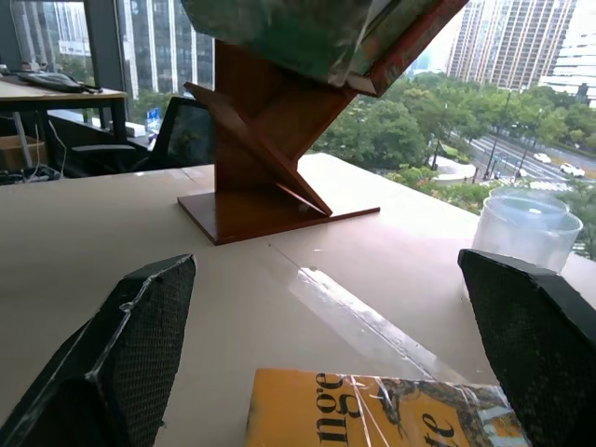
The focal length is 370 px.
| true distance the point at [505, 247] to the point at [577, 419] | 35.4 centimetres |
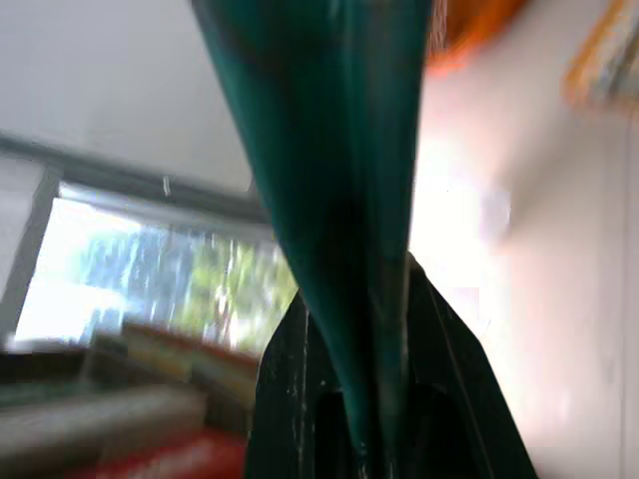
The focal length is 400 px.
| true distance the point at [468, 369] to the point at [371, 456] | 2.1 centimetres |
